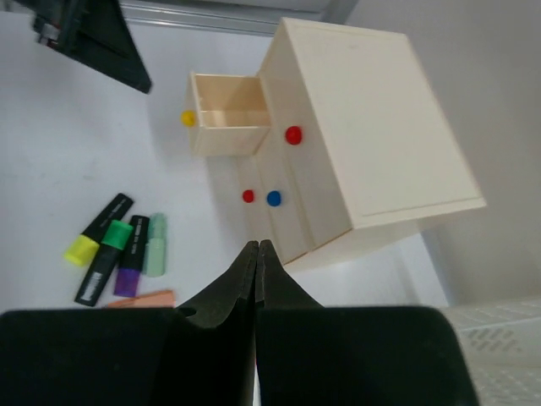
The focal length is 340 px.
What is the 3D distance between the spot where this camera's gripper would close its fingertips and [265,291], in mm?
60

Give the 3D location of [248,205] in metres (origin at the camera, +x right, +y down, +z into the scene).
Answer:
(-0.034, -0.001, 0.487)

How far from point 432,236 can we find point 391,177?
1.243 ft

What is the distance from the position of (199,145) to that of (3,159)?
0.254 meters

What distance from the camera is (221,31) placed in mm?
628

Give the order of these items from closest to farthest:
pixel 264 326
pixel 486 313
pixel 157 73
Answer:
1. pixel 264 326
2. pixel 486 313
3. pixel 157 73

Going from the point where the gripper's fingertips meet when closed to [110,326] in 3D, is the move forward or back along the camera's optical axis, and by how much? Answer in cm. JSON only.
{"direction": "back", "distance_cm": 11.6}

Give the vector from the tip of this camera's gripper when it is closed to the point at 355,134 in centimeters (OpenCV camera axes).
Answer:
(8.2, -8.5, 16.0)

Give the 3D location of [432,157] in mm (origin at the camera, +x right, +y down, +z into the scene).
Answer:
(161, -48, 334)

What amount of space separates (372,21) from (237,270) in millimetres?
760

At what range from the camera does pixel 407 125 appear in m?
0.340

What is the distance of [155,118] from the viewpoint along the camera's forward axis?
512 millimetres

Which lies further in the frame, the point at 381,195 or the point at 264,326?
the point at 381,195

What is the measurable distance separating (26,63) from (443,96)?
2.148ft

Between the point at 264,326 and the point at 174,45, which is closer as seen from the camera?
the point at 264,326

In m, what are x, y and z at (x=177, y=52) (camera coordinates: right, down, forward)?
(-0.163, -0.264, 0.574)

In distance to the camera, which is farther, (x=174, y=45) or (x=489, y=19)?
(x=174, y=45)

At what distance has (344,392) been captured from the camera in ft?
0.095

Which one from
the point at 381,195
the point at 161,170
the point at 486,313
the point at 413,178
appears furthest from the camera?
the point at 161,170

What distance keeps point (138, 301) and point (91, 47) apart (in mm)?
277

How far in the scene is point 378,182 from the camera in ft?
0.974

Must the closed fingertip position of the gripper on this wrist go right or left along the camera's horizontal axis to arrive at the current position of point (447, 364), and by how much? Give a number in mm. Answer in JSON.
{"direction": "right", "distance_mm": 21}

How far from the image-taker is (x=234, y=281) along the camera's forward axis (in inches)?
3.82

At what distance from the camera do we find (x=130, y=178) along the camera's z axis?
1.522 ft

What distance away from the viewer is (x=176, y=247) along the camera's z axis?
452 mm

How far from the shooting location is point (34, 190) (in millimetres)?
415

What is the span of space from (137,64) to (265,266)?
0.916 ft
